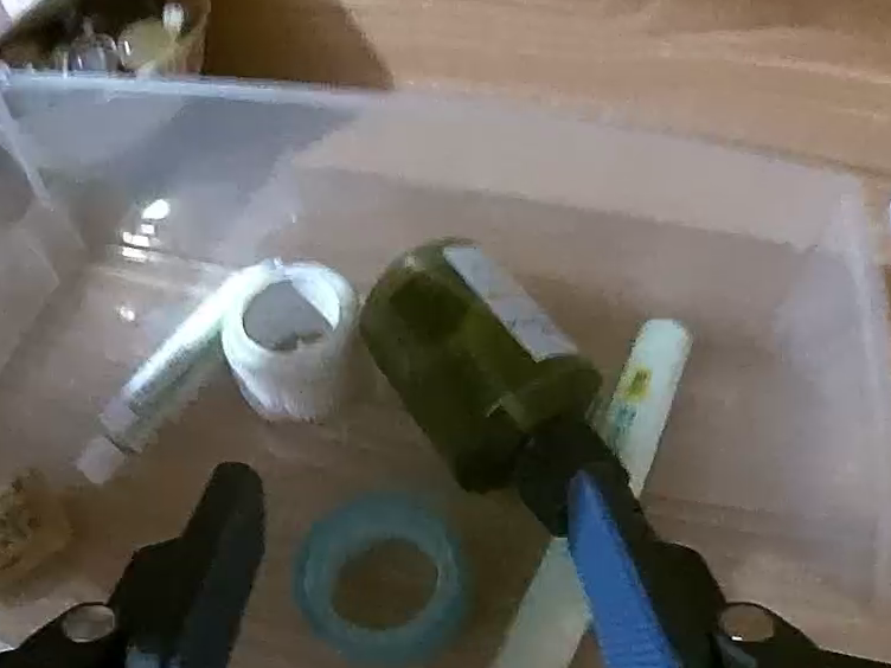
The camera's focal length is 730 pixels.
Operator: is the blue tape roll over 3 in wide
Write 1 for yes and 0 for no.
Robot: 0
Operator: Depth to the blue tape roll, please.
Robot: 6.3 in
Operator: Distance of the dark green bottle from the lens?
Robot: 6.4 in
